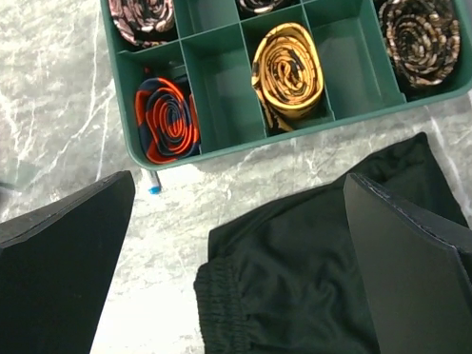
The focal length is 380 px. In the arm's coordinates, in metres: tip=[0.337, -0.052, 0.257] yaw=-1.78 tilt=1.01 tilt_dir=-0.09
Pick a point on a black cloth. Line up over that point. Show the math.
Black cloth: pixel (279, 289)
Where the gripper would land: (289, 180)
Offset right in the image ~ -0.008 m
Offset up in the image ~ -0.102 m
Image right, in the arm's axes = (cos(yaw), sin(yaw)) = (cos(-1.78), sin(-1.78)) = (-0.208, -0.978)
Image up, in the arm's axes = (-sin(yaw), cos(yaw)) = (0.978, -0.208)
Move = offset right * image right + offset up * image up = -0.008 * (-0.208, -0.978) + (-0.102) * (0.978, -0.208) = (-0.098, 0.029) m
New position = tip + move = (0.337, -0.052) + (-0.098, 0.029) = (0.239, -0.023) m
Length of the move = sqrt((-0.098)**2 + 0.029**2) = 0.102 m
Lined up to begin with (within 0.02 m)? 0.102 >= 0.02, so no
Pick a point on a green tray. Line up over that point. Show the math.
Green tray: pixel (214, 49)
Where the gripper would land: (289, 180)
Offset right in the image ~ -0.076 m
Offset up in the image ~ 0.136 m
Image right, in the arm's axes = (cos(yaw), sin(yaw)) = (cos(-1.78), sin(-1.78)) = (-0.208, -0.978)
Image up, in the arm's axes = (-sin(yaw), cos(yaw)) = (0.978, -0.208)
Move = offset right * image right + offset up * image up = -0.076 * (-0.208, -0.978) + 0.136 * (0.978, -0.208) = (0.149, 0.046) m
New position = tip + move = (0.337, -0.052) + (0.149, 0.046) = (0.486, -0.006) m
Length of the move = sqrt(0.149**2 + 0.046**2) = 0.156 m
Lined up to begin with (within 0.02 m)? 0.156 >= 0.02, so no
